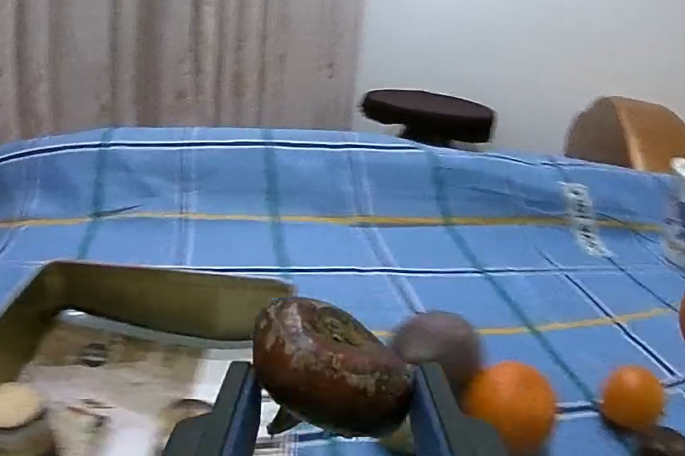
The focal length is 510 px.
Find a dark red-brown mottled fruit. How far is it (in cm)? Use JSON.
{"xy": [330, 367], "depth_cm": 10.6}
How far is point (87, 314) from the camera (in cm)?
27.7
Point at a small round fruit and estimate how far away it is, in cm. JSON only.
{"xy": [634, 397], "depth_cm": 22.8}
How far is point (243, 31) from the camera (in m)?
1.701
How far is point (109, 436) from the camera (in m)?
0.210
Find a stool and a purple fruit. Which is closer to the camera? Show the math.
Stool: pixel (427, 115), depth ≈ 208.6 cm
Purple fruit: pixel (438, 343), depth ≈ 23.3 cm
Depths: 23.3 < 208.6
Answer: purple fruit
